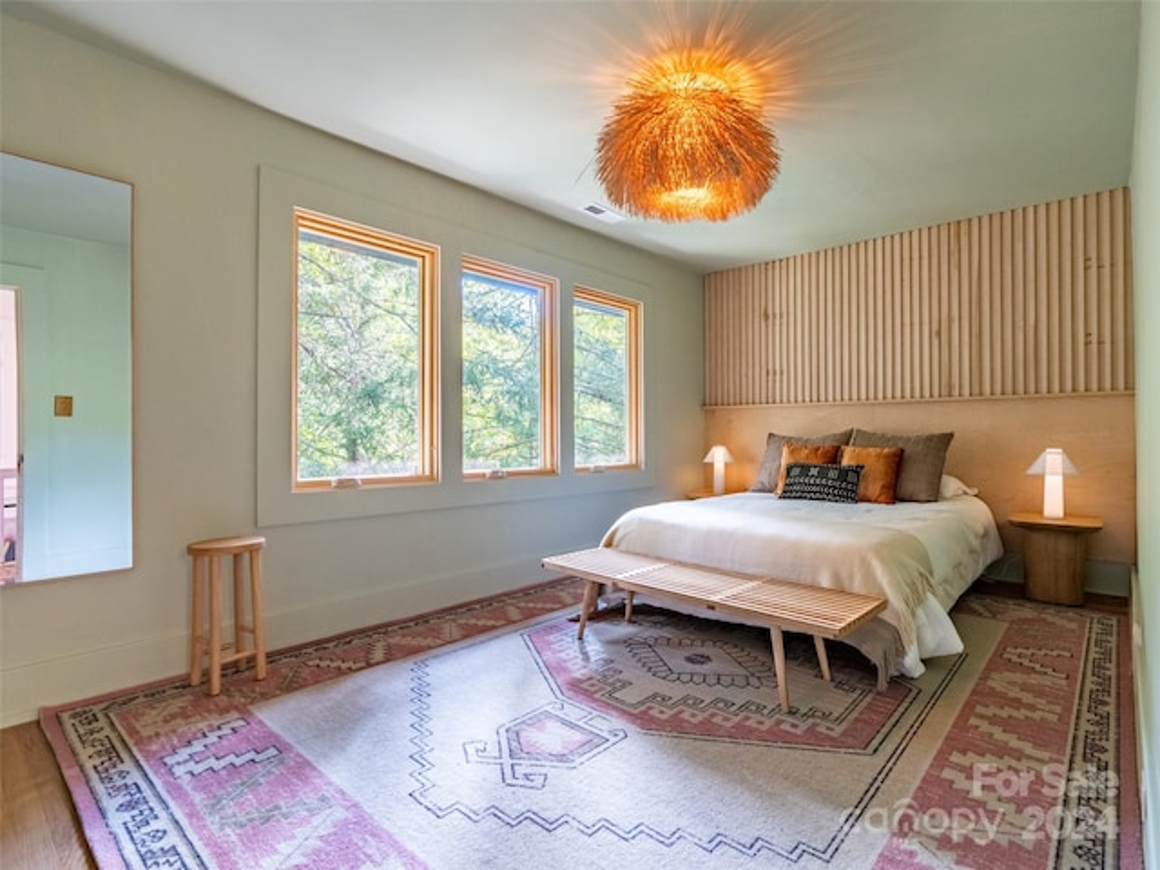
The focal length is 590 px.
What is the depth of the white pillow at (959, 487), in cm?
398.8
